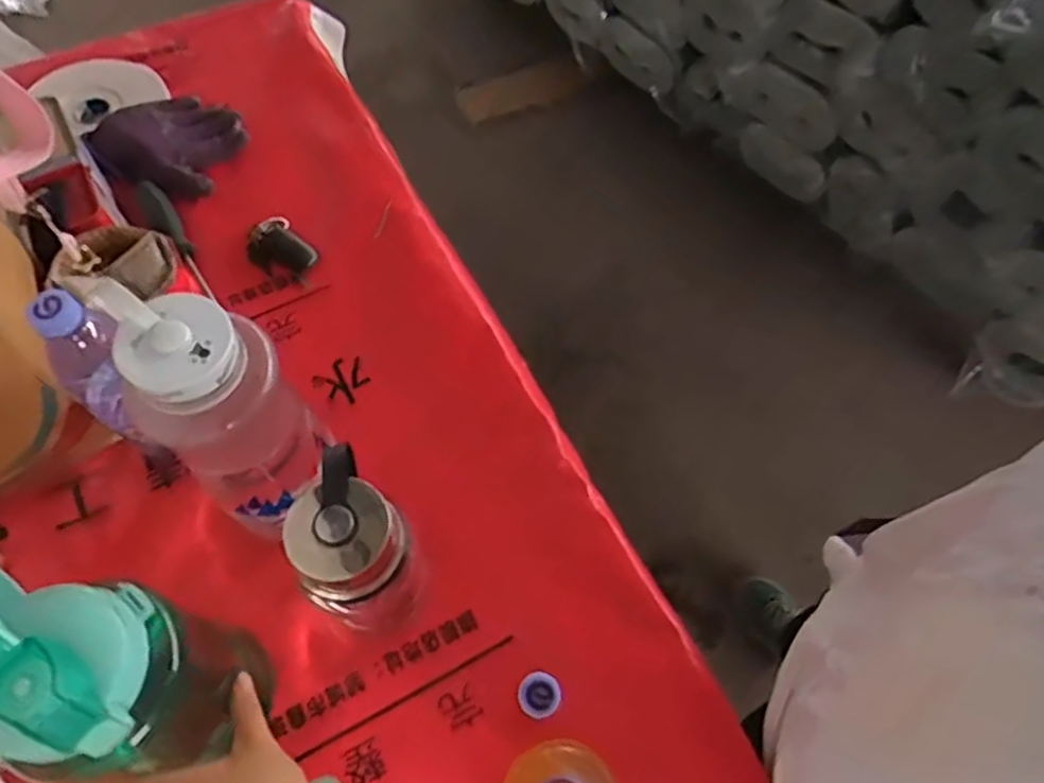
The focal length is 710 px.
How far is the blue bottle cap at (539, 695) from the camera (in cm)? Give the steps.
Edge pixels: (539, 670), (539, 720)
Actual size ≈ 3.8 cm
Apparent size = 720 - 670 = 50 px
Distance from the camera = focal length · actual size / apparent size = 710 · 3.8 / 50 = 54.0 cm
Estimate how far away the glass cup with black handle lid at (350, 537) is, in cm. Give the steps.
Edge pixels: (304, 492), (402, 621)
Actual size ≈ 11.7 cm
Apparent size = √((402 - 304)² + (621 - 492)²) = 162 px
Distance from the camera = focal length · actual size / apparent size = 710 · 11.7 / 162 = 51.3 cm
